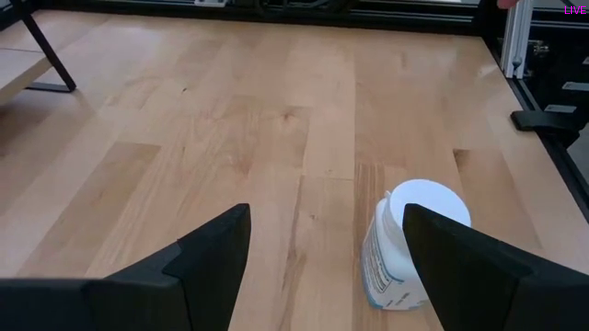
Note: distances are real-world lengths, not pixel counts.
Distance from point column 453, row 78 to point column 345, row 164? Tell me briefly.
Somewhere around 0.206 meters.

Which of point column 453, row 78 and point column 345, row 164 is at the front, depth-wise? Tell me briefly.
Looks like point column 345, row 164.

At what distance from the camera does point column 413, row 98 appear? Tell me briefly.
0.341 meters from the camera.

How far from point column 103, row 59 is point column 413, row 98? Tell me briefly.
Just about 0.403 meters.

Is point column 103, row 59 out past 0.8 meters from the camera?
No

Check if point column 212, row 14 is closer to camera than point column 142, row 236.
No

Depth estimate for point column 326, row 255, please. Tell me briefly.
It's 0.216 meters away.

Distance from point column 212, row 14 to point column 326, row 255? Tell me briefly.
It's about 0.430 meters.

